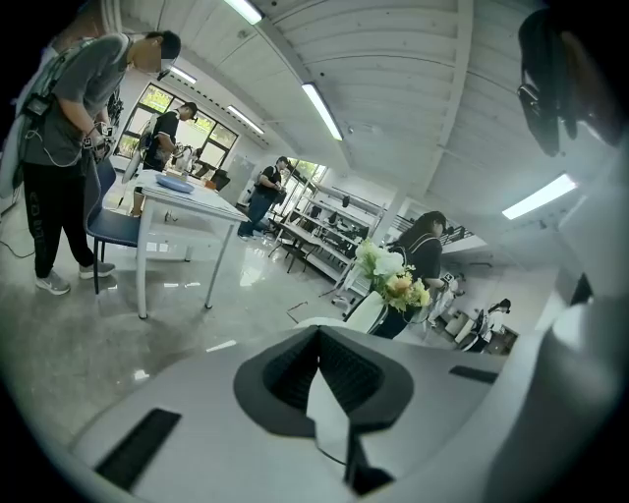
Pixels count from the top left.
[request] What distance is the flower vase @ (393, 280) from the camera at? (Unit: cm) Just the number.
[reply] 39.7
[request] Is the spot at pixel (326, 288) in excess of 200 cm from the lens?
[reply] Yes
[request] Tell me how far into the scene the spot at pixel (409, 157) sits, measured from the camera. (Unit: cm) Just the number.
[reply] 214.0
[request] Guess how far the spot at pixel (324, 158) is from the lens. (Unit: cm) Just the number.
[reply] 386.3
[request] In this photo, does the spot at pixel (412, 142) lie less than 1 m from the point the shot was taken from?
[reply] No
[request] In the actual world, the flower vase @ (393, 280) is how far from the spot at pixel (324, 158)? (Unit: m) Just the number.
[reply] 4.428
